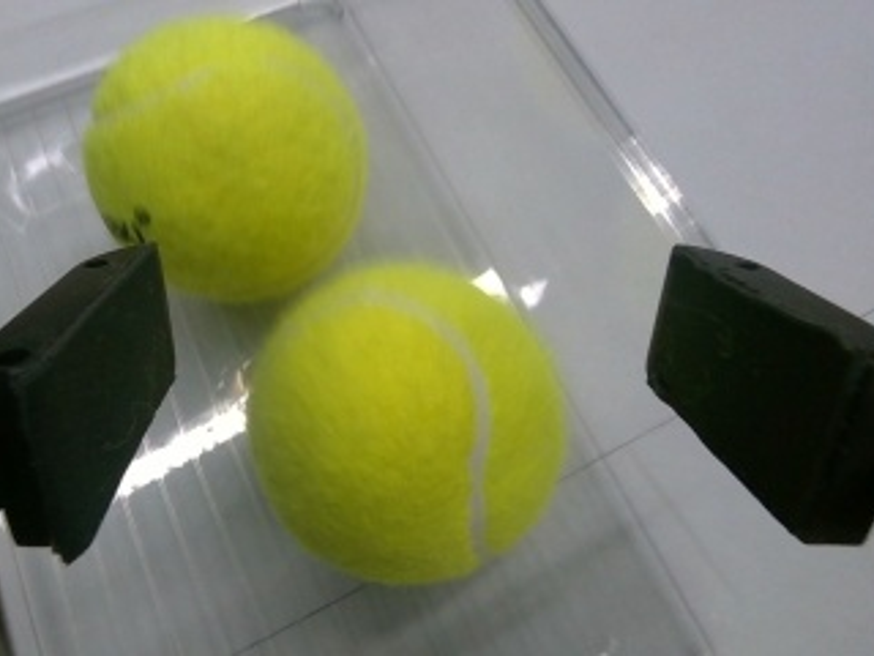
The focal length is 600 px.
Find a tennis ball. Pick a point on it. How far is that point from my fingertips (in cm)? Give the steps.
Where the fingertips would meet: at (400, 302), depth ≈ 10.8 cm
Tennis ball: at (228, 135), depth ≈ 11.5 cm
Forward = object depth − fingertip depth = 11.5 − 10.8 = 0.7 cm
Right of the fingertips ≈ -3.3 cm
Down from the fingertips ≈ -3.3 cm
Distance = √(forward² + right² + down²) = √(0.7² + (-3.3)² + (-3.3)²) = 4.7 cm
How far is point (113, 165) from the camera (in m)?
0.121
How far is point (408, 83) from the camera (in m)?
0.201
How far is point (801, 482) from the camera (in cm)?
7.3
